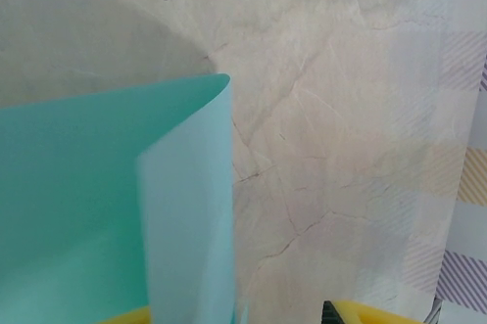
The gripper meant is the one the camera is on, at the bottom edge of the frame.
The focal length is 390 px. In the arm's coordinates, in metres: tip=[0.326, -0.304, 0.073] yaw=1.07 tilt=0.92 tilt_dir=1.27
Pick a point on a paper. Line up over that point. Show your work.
Paper: at (44, 244)
Where the gripper would land: (123, 255)
Offset right in the picture ~ -0.023 m
Offset up in the picture ~ 0.013 m
Picture right, in the arm's axes = (cos(yaw), sin(yaw)) = (cos(1.07), sin(1.07)) = (0.480, 0.877)
Picture up, in the arm's axes = (-sin(yaw), cos(yaw)) = (-0.877, 0.480)
Move = offset right * picture right + offset up * picture up = -0.023 * (0.480, 0.877) + 0.013 * (-0.877, 0.480) = (-0.022, -0.014) m
Goal = tip + move = (0.326, -0.304) + (-0.022, -0.014) = (0.304, -0.318) m
Distance to move = sqrt((-0.022)**2 + (-0.014)**2) = 0.026 m
Lined up already (within 0.02 m)? 0.026 >= 0.02, so no
